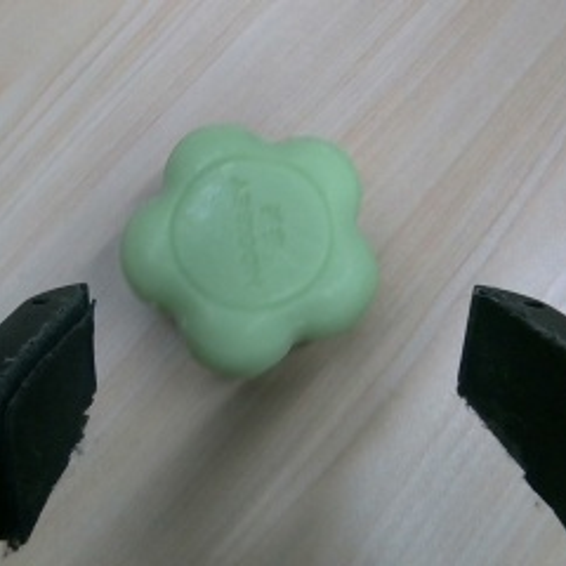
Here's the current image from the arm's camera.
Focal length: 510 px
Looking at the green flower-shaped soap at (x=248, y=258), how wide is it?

6 cm

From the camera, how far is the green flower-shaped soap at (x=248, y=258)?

12 cm

